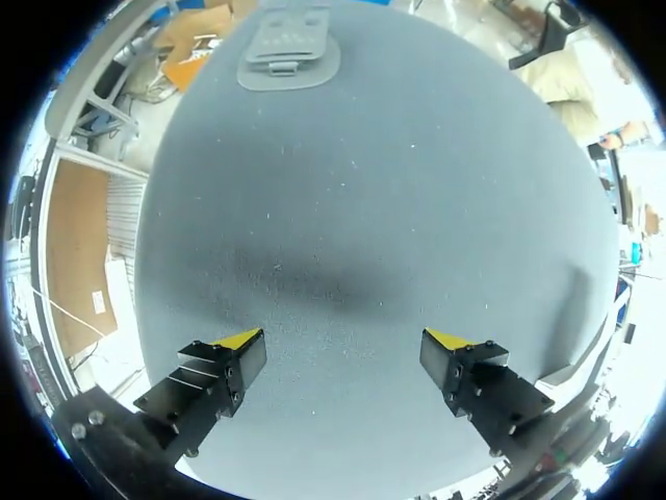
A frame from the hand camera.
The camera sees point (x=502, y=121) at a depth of 5.9 in.
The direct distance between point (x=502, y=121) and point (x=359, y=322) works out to 9.6 in.
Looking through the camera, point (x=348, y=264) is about 5.5 in away.
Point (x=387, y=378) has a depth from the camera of 5.9 in.
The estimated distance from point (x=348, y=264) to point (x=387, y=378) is 3.8 in.
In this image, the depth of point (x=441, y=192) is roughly 5.7 in.
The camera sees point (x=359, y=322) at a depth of 5.7 in.
